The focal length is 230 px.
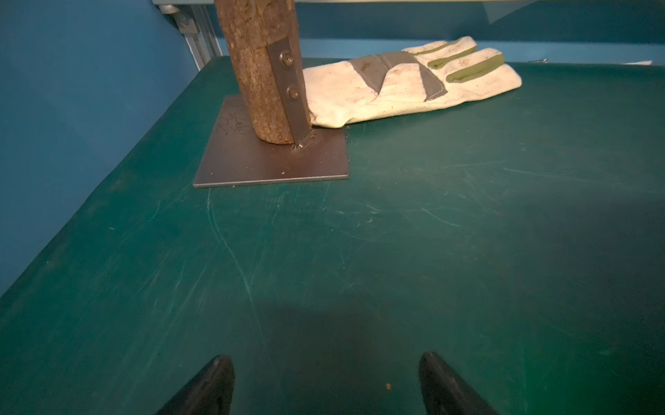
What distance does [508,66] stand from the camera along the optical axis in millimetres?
259

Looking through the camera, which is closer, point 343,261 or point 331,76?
point 343,261

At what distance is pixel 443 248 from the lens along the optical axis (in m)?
0.163

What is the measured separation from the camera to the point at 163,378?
130mm

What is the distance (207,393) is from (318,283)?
8.8 centimetres

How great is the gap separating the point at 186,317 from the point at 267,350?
0.059 meters

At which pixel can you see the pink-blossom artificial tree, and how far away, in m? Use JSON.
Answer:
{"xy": [259, 71], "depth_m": 0.176}

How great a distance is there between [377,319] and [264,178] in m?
0.140

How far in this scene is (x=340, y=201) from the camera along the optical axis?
0.620ft

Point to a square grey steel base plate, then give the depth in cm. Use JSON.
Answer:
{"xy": [270, 161], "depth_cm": 21.6}

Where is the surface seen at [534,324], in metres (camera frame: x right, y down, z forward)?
(0.119, 0.059, 0.134)

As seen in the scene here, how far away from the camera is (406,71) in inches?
10.19

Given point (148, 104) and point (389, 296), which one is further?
point (148, 104)

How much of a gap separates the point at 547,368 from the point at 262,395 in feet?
0.499

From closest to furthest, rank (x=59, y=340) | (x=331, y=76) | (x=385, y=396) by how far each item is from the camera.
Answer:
1. (x=385, y=396)
2. (x=59, y=340)
3. (x=331, y=76)

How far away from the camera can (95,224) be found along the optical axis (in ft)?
0.637

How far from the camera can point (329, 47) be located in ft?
1.122

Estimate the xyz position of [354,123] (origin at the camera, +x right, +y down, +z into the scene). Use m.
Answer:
(0.027, -0.089, 0.241)

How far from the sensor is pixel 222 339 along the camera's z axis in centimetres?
13.9
